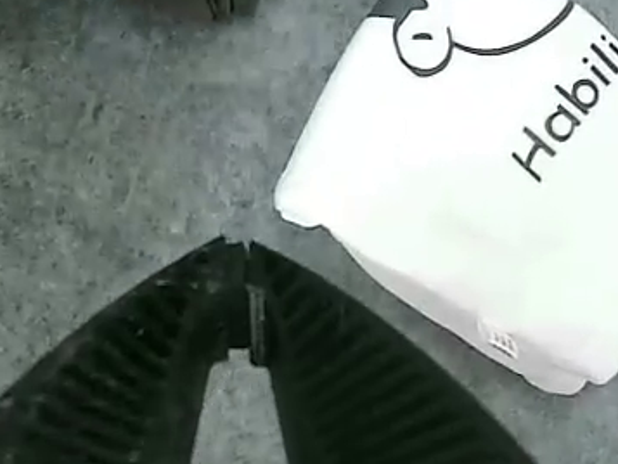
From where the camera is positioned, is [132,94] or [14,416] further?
[132,94]

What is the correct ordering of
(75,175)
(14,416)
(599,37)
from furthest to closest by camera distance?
(599,37), (75,175), (14,416)

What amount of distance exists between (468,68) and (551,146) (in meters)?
0.05

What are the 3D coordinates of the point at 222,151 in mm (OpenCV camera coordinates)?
(-31, -29, 283)

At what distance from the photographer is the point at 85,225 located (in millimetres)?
272

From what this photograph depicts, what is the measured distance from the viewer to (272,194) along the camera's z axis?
292 millimetres

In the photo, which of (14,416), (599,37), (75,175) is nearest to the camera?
(14,416)

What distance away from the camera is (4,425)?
0.304ft

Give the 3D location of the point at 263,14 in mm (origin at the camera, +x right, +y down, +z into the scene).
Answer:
(-16, -79, 281)

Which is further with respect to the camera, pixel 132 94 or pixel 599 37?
pixel 599 37

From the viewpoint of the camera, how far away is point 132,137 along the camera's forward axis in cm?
27.2

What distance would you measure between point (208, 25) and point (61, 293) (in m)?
0.11

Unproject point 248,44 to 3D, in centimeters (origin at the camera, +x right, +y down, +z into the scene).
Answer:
(-2.2, -6.8, 28.1)

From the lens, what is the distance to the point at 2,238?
0.864 ft

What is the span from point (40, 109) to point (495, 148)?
0.550ft

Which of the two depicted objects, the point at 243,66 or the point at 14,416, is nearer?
the point at 14,416

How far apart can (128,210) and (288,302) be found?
16.3 centimetres

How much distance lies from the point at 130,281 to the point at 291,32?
0.11 metres

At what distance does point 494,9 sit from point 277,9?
3.27 inches

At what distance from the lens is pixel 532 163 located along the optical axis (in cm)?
30.8

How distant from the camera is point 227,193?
0.29 meters

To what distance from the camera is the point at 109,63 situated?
266mm

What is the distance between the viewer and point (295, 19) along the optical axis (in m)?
0.28
